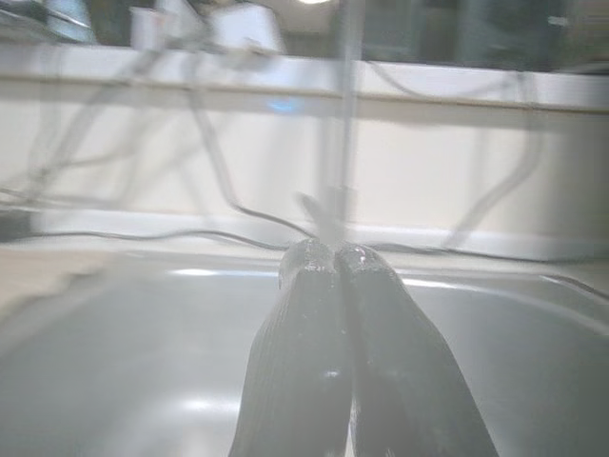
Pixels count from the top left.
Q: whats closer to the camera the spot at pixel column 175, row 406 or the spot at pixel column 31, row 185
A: spot at pixel column 175, row 406
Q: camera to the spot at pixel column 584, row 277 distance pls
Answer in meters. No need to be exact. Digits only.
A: 0.45
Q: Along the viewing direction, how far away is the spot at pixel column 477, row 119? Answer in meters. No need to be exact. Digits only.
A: 0.49
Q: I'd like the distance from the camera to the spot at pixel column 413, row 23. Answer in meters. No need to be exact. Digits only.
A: 0.51
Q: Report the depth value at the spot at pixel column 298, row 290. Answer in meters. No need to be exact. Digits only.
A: 0.07
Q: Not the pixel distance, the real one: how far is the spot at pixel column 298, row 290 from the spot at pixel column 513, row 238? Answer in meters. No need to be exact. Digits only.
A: 0.53
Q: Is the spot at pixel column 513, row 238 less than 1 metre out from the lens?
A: yes
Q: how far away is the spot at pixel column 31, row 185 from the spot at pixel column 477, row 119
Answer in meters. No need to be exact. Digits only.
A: 0.58
